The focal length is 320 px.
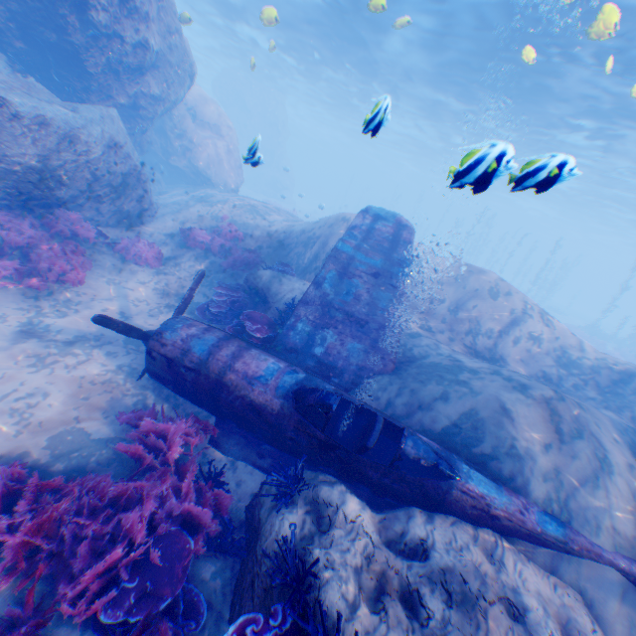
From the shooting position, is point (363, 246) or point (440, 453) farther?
point (363, 246)

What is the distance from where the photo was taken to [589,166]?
85.8 feet

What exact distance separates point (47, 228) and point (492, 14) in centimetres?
1901

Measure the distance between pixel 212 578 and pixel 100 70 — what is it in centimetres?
1339

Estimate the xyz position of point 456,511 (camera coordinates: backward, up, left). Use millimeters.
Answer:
(-4457, -2709, -1943)

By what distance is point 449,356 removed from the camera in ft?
23.7

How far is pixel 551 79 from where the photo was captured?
1656cm

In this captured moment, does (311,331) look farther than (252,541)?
Yes

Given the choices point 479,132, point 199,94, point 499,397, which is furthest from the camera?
point 479,132

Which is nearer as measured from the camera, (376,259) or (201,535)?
(201,535)

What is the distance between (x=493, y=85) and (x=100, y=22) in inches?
818

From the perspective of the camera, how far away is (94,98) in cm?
1039

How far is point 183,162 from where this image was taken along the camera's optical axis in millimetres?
18250

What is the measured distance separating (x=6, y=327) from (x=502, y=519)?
914cm

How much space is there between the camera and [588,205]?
126 ft

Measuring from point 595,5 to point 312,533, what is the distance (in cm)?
1842

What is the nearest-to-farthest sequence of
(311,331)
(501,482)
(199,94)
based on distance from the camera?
(501,482), (311,331), (199,94)

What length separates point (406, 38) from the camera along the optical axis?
17938 millimetres

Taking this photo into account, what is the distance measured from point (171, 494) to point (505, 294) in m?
9.91

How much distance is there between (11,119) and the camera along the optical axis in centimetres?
726

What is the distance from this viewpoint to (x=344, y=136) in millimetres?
56719

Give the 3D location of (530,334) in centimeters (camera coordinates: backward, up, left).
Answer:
(-900, -46, -600)

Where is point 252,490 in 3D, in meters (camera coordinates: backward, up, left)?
(-5.33, -2.89, 1.09)
